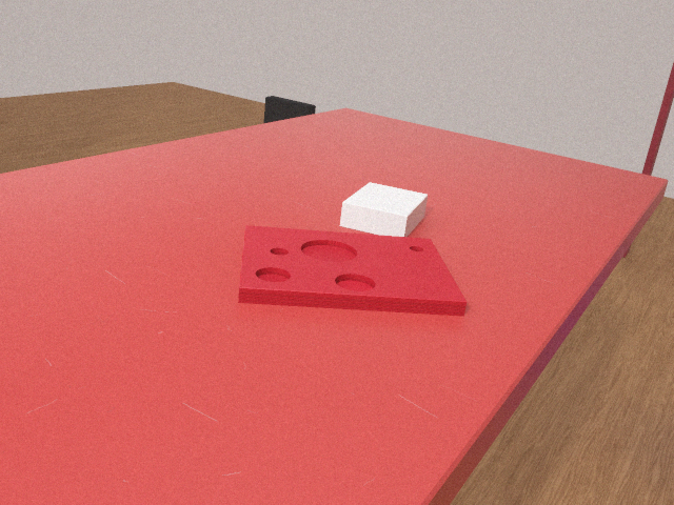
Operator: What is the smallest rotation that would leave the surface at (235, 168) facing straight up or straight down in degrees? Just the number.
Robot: 0
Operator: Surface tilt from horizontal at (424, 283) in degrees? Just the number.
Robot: 0
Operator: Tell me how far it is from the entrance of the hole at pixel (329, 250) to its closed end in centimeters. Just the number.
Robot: 0.5
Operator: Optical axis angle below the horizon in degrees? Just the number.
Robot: 22
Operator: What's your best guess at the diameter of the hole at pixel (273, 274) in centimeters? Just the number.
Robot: 2.5
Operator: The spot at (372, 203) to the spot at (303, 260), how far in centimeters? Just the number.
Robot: 13.2
